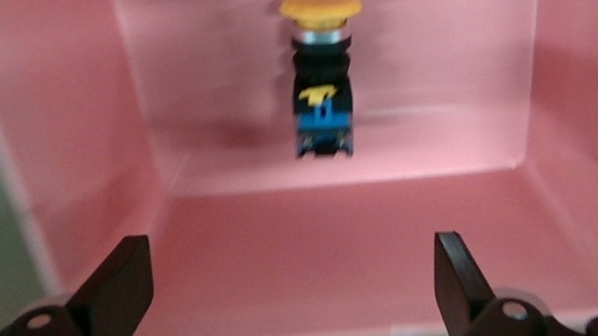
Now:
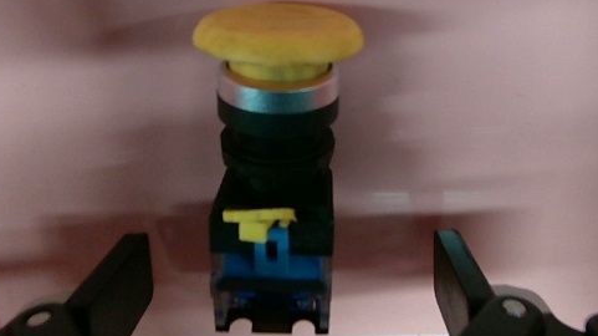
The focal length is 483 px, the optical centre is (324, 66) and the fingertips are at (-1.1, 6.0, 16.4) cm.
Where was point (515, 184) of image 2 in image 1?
[451, 84]
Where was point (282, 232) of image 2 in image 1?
[329, 100]
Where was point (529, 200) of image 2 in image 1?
[460, 94]
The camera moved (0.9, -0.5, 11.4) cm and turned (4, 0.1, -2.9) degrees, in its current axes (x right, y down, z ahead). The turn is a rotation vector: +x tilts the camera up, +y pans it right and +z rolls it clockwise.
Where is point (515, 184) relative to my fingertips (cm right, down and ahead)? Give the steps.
Match in image 1: (451, 84)
Lens distortion: small
With the camera's turn undone = (451, 84) rotated by (-4, -0.1, 2.9) degrees = (449, 124)
Disparity in x = 449 - 515 = -66 px
Pixels from centre = 449 - 324 = 125 px
Depth = (focal length * move right - pixels from centre * move ahead) / disparity = (483 * 0.9 - 125 * 11.4) / (-66) = (434.7 - 1425) / (-66) = -990.3 / (-66) = 15.0 cm
Right of the camera = (x - centre x) * depth / focal length = (515 - 324) * 15.0 / 483 = 5.9 cm
Down from the camera = (y - centre y) * depth / focal length = (184 - 66) * 15.0 / 483 = 3.7 cm
From the fingertips = (right, down, depth) - fingertips = (5.9, 3.7, 15.0) - (-1.1, 6.0, 16.4) = (7.0, -2.3, -1.4) cm
Between the fingers? no
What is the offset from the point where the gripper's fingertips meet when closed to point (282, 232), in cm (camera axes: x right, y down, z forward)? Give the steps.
Match in image 1: (329, 100)
Lens distortion: small
With the camera's turn undone = (329, 100) rotated by (-4, -0.1, 2.9) degrees = (326, 134)
Disparity in y = 134 - 232 = -98 px
Pixels from centre = 134 - 66 = 68 px
Depth = (focal length * move down - pixels from centre * move ahead) / disparity = (483 * (-0.5) - 68 * 11.4) / (-98) = (-241.5 - 775.2) / (-98) = -1016.7 / (-98) = 10.4 cm
Right of the camera = (x - centre x) * depth / focal length = (282 - 324) * 10.4 / 483 = -0.9 cm
Down from the camera = (y - centre y) * depth / focal length = (232 - 66) * 10.4 / 483 = 3.6 cm
From the fingertips = (right, down, depth) - fingertips = (-0.9, 3.6, 10.4) - (-1.1, 6.0, 16.4) = (0.2, -2.4, -6.0) cm
Between the fingers? no
